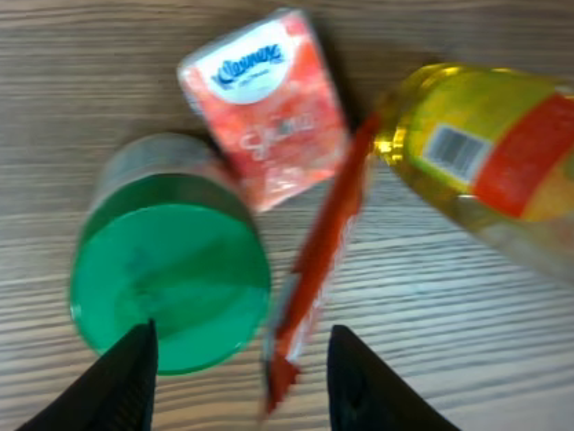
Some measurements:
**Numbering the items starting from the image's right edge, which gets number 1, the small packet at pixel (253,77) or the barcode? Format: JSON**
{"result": "the barcode"}

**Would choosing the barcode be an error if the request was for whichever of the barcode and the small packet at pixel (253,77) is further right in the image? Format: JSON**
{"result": "no"}

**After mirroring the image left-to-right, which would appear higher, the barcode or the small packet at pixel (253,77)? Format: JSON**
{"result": "the small packet"}

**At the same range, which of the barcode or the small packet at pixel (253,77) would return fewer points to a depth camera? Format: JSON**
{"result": "the barcode"}

